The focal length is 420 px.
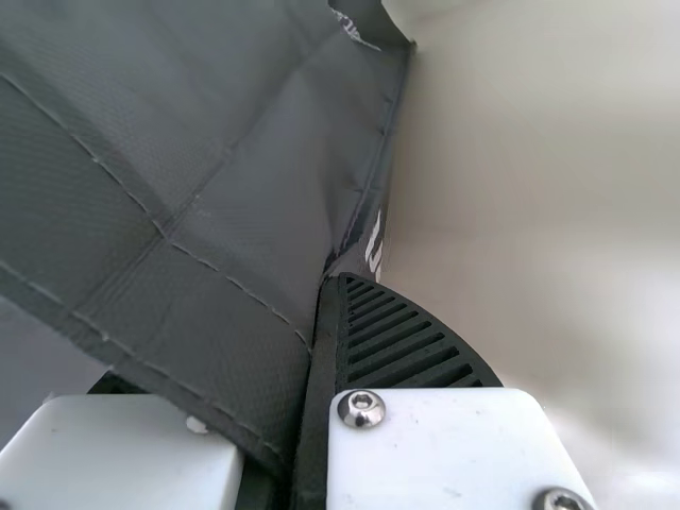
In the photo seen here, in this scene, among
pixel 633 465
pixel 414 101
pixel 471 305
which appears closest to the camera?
pixel 633 465

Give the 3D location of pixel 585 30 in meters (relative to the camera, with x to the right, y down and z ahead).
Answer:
(0.164, -0.150, 0.276)

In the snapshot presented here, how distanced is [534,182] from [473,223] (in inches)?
1.88

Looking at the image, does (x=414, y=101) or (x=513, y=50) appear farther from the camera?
(x=414, y=101)

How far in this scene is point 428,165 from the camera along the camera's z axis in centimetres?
33.8

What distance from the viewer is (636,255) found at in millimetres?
219

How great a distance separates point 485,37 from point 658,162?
0.576 ft

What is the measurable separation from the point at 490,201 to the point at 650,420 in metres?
0.155

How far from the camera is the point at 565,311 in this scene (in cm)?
23.5

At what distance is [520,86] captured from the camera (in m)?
0.300

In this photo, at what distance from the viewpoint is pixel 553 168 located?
265 mm

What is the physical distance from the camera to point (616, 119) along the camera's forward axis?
0.246 m

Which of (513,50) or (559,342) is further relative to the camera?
(513,50)

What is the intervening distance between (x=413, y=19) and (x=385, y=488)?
42.2 cm

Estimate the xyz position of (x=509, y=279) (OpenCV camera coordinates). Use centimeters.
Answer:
(10.7, 1.6, 26.4)

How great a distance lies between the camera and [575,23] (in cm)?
28.3

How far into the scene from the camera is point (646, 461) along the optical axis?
192mm
